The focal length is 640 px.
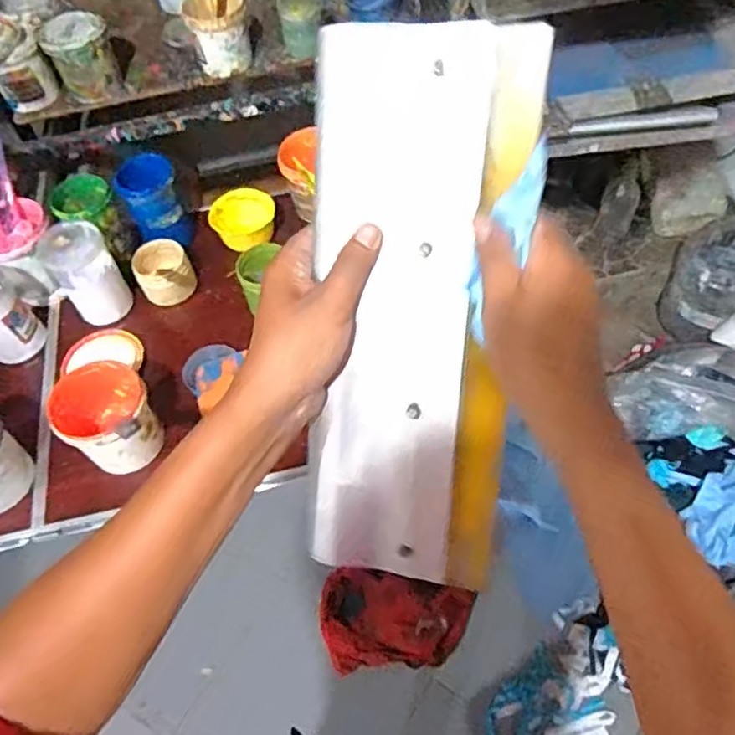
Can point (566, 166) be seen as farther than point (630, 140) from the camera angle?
Yes

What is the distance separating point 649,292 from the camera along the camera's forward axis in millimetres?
1803

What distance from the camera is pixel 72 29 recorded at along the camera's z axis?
1.224m

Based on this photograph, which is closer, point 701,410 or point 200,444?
point 200,444

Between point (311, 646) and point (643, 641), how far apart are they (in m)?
1.221

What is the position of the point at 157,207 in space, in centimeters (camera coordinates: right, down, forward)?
(-36.3, -27.7, 111.5)

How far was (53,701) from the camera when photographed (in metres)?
0.337

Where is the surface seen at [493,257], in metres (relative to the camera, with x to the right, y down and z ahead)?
(0.068, -0.060, 0.349)

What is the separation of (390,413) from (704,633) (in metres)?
0.197

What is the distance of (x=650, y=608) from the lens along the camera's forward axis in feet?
1.001

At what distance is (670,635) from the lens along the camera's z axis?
0.978 ft

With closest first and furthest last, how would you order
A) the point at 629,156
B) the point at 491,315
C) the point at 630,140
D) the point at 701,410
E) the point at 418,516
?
the point at 491,315
the point at 418,516
the point at 630,140
the point at 701,410
the point at 629,156

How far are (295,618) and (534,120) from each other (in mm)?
1298

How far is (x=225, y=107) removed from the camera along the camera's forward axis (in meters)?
1.319

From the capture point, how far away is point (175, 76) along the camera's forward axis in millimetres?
1368

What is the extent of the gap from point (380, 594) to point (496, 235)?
46.35 inches

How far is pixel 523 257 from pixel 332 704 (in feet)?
4.206

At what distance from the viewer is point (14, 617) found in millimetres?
351

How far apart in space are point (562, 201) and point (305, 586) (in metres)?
1.245

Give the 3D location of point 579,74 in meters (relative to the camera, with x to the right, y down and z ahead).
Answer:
(0.353, -0.488, 1.071)

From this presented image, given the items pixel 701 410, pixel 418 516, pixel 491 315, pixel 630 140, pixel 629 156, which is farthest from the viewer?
pixel 629 156

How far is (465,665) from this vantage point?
136.6cm

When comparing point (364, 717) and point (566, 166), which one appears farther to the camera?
point (566, 166)
